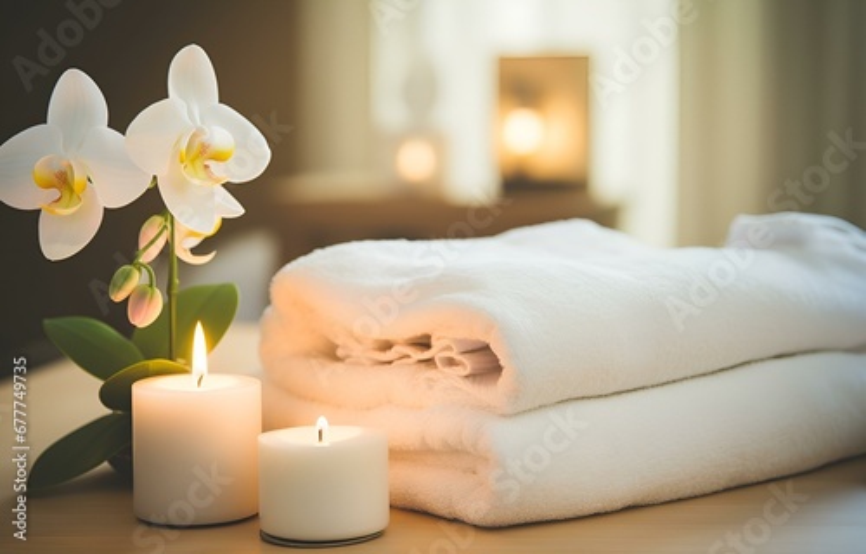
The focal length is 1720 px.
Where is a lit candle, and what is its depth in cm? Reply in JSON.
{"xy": [196, 445], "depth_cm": 96.5}
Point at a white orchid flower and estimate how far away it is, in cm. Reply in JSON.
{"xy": [196, 144], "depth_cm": 94.9}
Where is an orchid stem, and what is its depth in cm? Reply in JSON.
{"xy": [172, 289], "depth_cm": 102.9}
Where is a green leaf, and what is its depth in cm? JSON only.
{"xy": [187, 315], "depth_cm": 108.3}
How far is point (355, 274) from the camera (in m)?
1.047
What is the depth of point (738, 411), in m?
1.040
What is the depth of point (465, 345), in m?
0.964
